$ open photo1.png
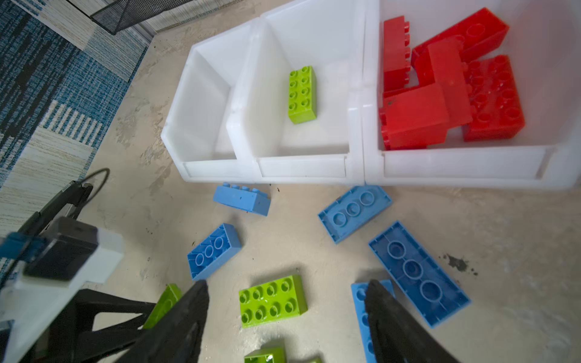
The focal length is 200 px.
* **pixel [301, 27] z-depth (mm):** 238
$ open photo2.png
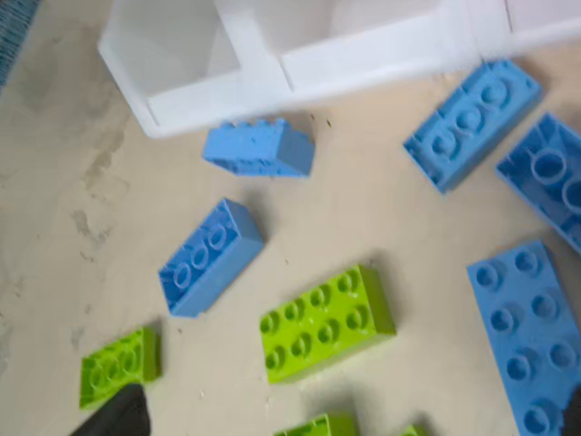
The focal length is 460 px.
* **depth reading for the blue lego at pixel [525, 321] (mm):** 167
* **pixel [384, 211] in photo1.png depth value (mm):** 193
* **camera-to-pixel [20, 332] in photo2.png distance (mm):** 445
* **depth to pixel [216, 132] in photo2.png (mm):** 294
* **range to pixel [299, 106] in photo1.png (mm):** 248
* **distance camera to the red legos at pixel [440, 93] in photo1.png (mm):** 145
